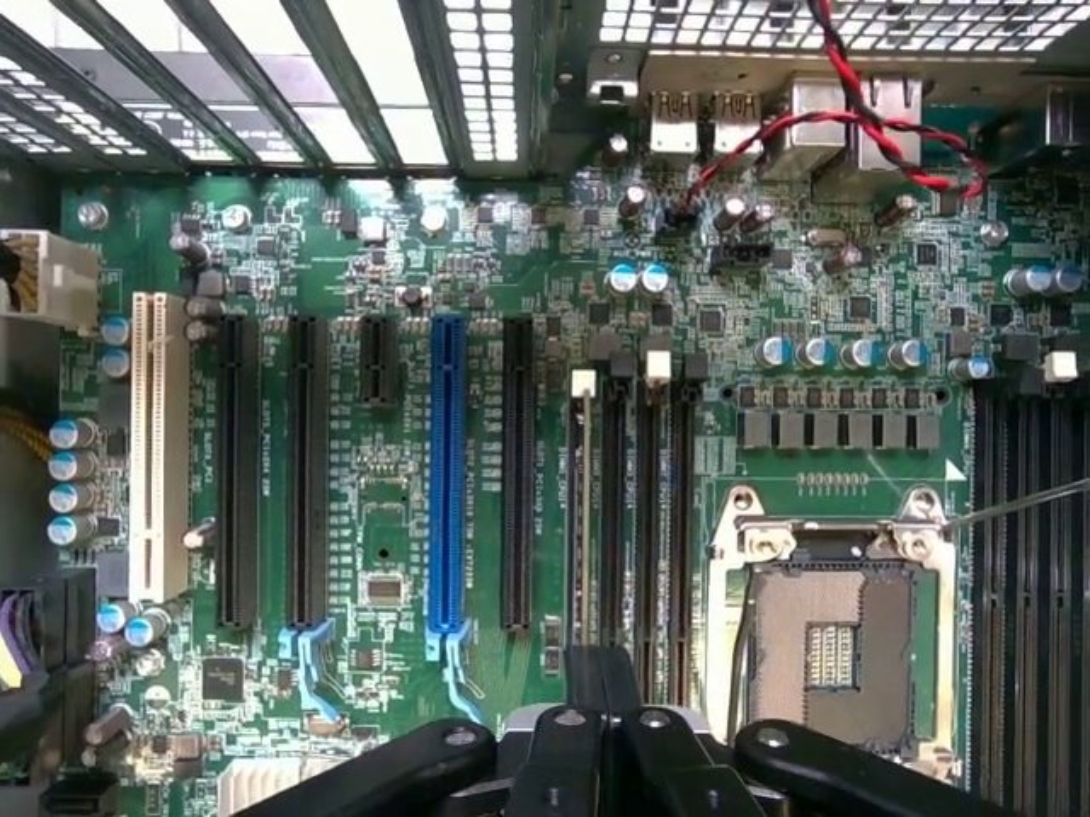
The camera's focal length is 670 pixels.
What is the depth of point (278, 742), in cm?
19.8
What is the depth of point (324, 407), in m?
0.20
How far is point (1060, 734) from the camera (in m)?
0.20
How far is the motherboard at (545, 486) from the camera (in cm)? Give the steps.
True size ≈ 27.1 cm
Opposite edges: (52, 500), (971, 475)
Apparent size = √((971 - 52)² + (500 - 475)²) = 919 px
Distance from the camera = focal length · true size / apparent size = 670 · 27.1 / 919 = 19.8 cm
